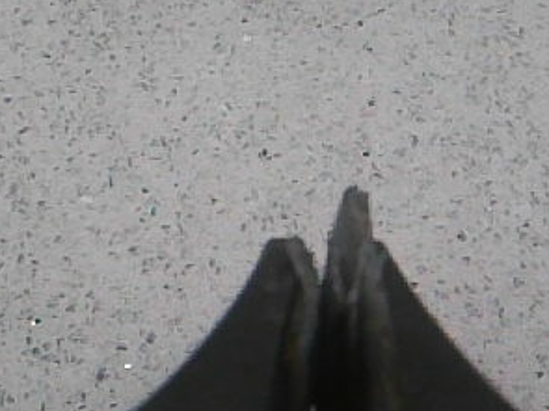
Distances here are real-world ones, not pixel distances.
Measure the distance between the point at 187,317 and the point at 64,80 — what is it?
0.09 meters

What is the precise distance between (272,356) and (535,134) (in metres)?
0.23

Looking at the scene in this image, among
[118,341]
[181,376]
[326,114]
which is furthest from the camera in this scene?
[326,114]

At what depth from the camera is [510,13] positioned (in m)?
0.32

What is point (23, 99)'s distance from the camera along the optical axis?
30.7 cm

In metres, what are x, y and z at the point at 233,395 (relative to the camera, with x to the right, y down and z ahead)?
(-0.003, 0.016, 0.083)

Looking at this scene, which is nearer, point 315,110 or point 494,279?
point 494,279

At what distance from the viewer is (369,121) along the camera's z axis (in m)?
0.30

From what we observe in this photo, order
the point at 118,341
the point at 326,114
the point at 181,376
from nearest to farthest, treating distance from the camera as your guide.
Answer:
1. the point at 181,376
2. the point at 118,341
3. the point at 326,114

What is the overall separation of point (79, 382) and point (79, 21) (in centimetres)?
12.6

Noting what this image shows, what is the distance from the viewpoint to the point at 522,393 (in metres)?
0.26

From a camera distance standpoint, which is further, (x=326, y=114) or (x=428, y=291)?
(x=326, y=114)

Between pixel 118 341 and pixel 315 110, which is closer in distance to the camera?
pixel 118 341

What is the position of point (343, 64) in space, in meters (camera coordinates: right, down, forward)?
(0.024, -0.049, 0.312)

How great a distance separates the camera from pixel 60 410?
0.26m

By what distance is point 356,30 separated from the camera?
0.32 metres

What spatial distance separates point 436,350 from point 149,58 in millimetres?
237

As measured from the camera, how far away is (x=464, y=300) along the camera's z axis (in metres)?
0.28

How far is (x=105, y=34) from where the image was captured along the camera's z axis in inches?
12.54

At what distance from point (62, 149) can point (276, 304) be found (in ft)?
0.68

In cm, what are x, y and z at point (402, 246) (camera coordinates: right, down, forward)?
(4.0, 1.3, 28.3)

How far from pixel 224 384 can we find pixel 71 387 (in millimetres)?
191

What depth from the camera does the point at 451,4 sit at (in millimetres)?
322
